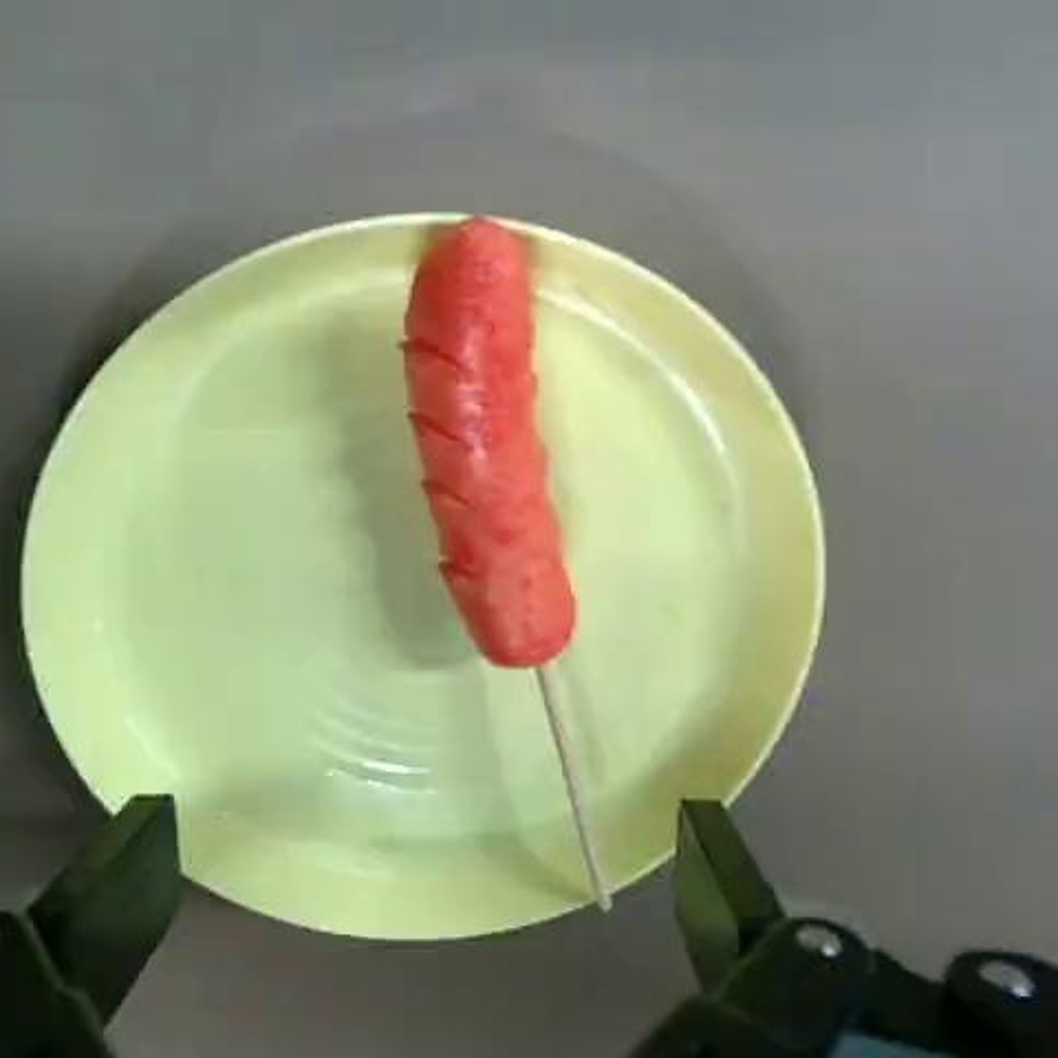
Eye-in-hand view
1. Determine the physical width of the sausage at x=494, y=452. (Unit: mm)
around 25 millimetres
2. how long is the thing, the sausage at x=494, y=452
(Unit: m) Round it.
around 0.09 metres
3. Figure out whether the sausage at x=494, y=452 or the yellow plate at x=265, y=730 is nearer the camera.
the sausage
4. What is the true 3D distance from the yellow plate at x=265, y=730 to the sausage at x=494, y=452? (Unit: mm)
around 99 millimetres
